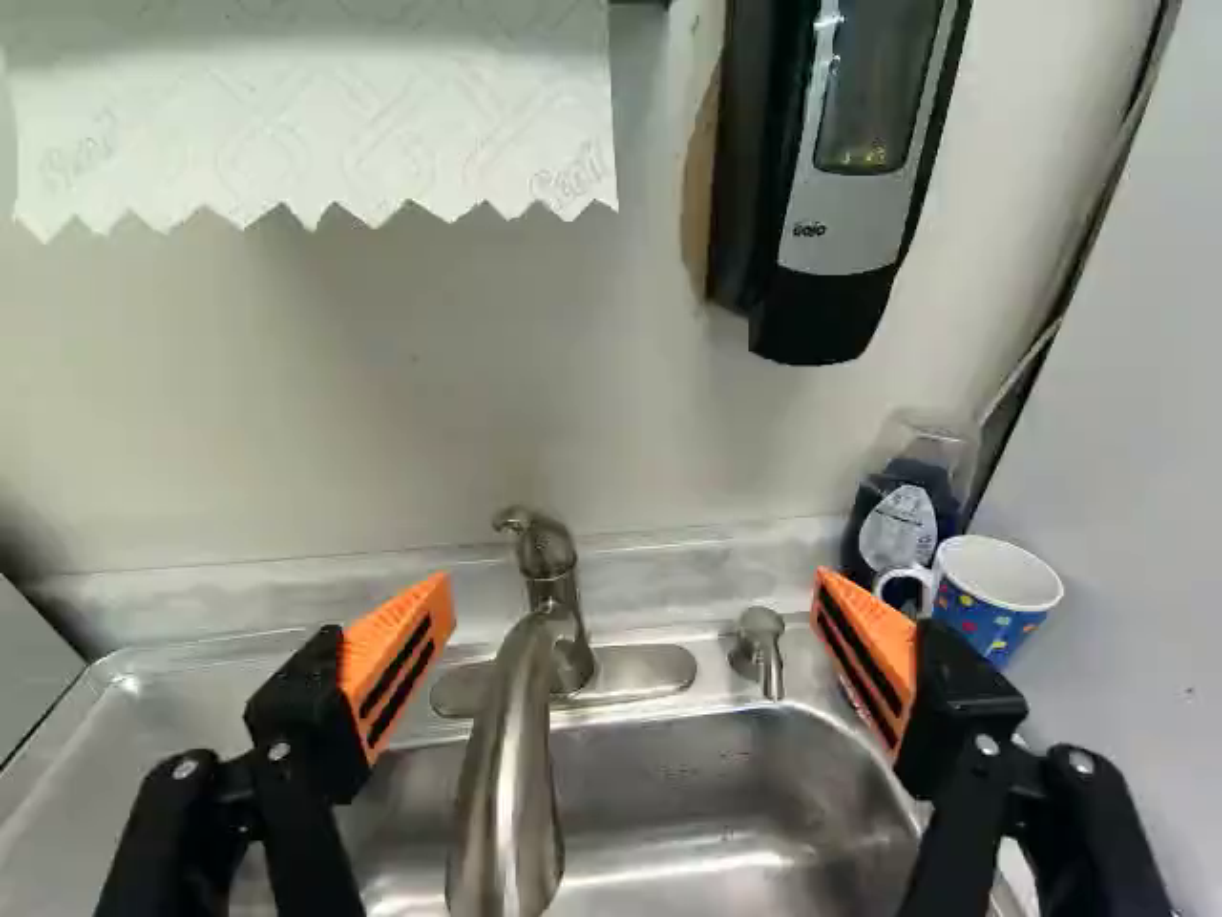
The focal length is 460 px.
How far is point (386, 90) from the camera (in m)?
0.15
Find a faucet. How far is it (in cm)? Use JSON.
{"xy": [506, 854], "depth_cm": 18.6}
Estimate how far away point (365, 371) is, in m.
0.38
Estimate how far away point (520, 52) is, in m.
0.15
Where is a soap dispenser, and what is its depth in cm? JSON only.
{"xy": [837, 86], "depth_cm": 23.4}
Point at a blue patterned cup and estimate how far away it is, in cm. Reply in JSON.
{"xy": [986, 587], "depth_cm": 36.6}
